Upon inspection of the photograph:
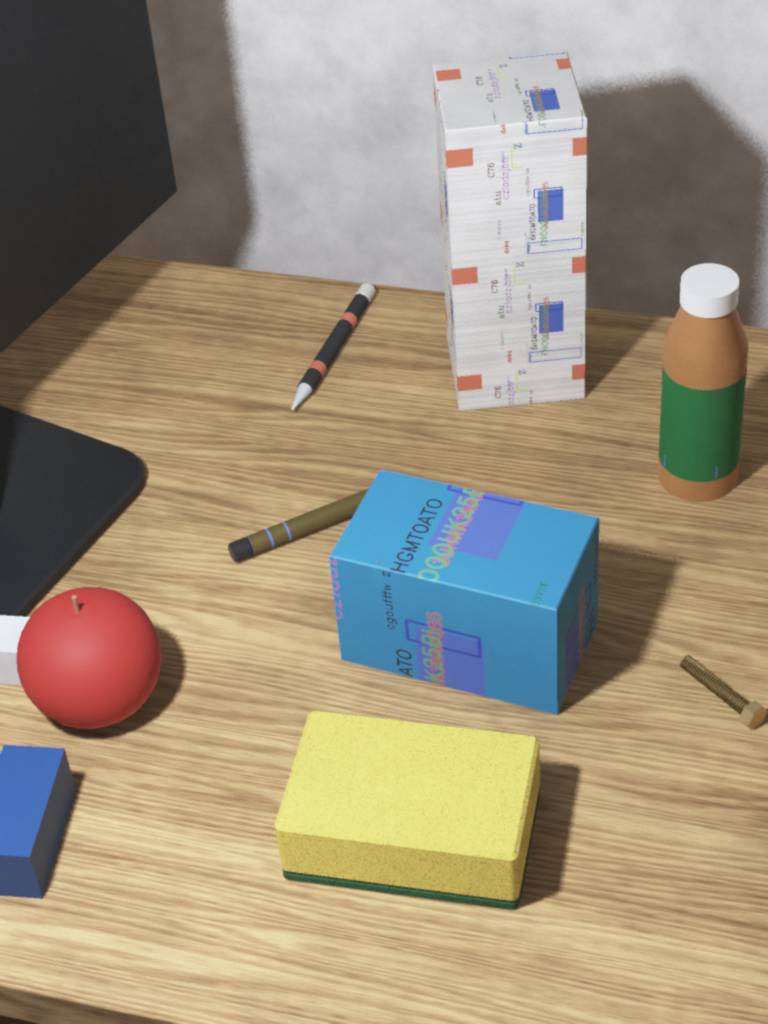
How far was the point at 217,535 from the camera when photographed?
1.082 meters

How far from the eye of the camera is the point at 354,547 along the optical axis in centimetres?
95.6

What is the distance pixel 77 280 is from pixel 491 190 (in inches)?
10.15

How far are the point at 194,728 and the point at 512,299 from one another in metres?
0.308

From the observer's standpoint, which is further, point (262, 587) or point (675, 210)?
point (675, 210)

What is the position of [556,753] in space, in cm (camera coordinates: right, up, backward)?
(8.5, -11.9, -95.1)

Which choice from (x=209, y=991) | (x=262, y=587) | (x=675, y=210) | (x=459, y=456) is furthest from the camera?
(x=675, y=210)

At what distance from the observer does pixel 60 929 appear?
89.4cm

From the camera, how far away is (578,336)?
1115 millimetres

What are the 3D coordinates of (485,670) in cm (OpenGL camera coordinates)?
(5.1, -8.0, -96.6)

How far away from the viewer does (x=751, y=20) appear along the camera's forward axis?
3.944 ft

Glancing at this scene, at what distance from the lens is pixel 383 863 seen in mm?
880

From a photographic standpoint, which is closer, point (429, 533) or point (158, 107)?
point (429, 533)

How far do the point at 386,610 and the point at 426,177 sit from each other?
0.479 meters

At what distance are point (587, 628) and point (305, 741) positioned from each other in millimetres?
169

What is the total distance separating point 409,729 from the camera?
91.5 centimetres

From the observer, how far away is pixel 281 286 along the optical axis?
1.250 m
